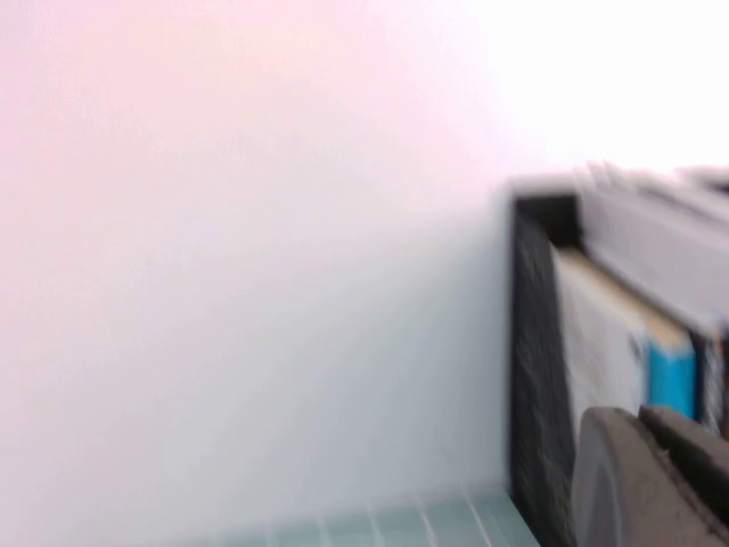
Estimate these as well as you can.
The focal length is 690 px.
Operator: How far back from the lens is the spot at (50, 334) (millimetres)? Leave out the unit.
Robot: 535
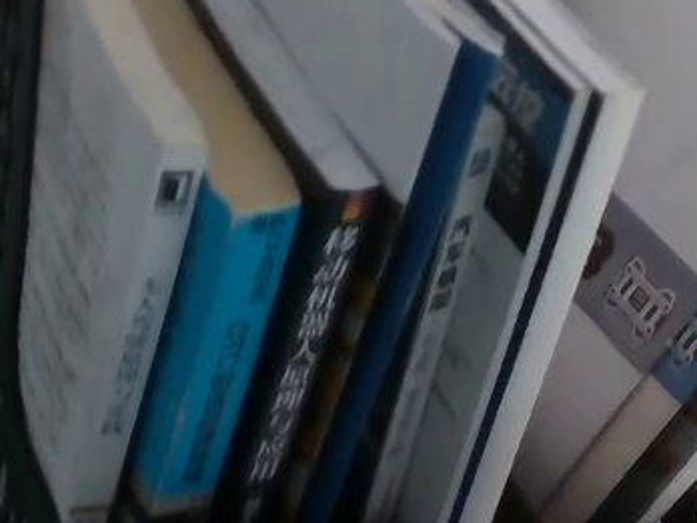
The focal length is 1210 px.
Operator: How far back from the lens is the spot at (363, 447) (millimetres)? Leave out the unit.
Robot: 382
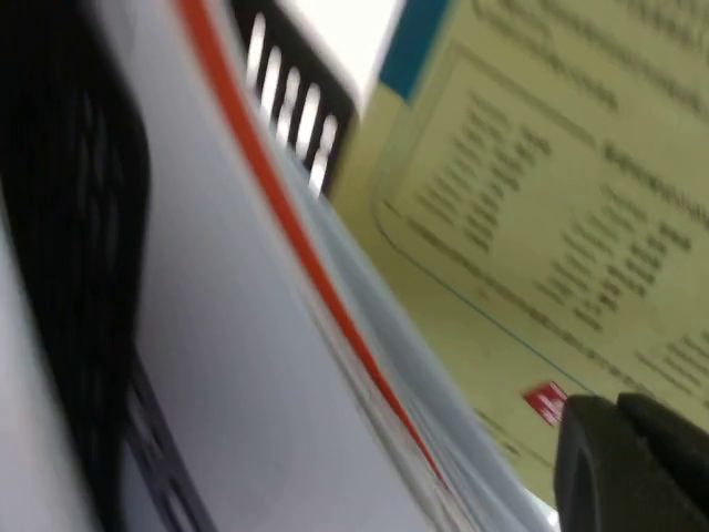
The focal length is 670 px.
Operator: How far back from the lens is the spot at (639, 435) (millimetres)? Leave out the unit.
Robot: 98
